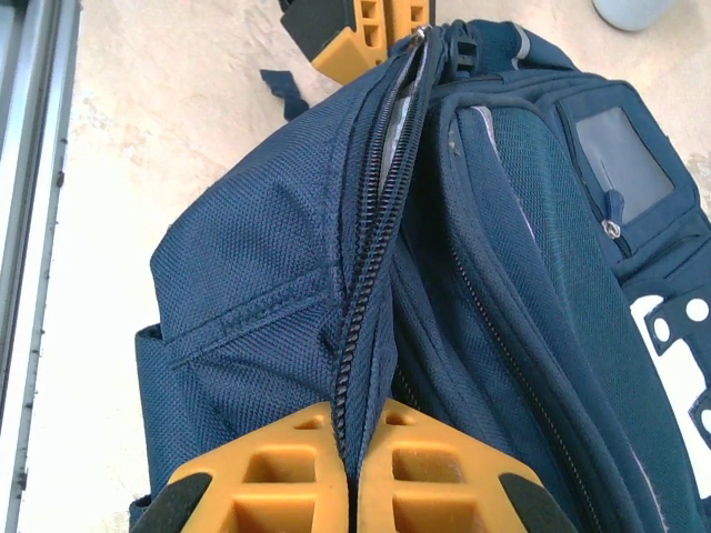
What distance is the spot at pixel x=263, y=28 from the camera at (millimetres)? -> About 365 mm.
Need the farther of the spot at pixel x=177, y=97 and the spot at pixel x=501, y=288 from the camera. -> The spot at pixel x=177, y=97, I'd say.
Does the spot at pixel x=333, y=290 or the spot at pixel x=277, y=92 sit farther from the camera? -> The spot at pixel x=277, y=92 is further.
Which is farther from the spot the photo was taken from, the spot at pixel x=217, y=319 or the spot at pixel x=40, y=36? -> It's the spot at pixel x=40, y=36.
Not the pixel distance, the real one: how far is the spot at pixel x=177, y=97 from the spot at pixel x=501, y=288 (millimetres)? -> Roughly 295 mm in a straight line.
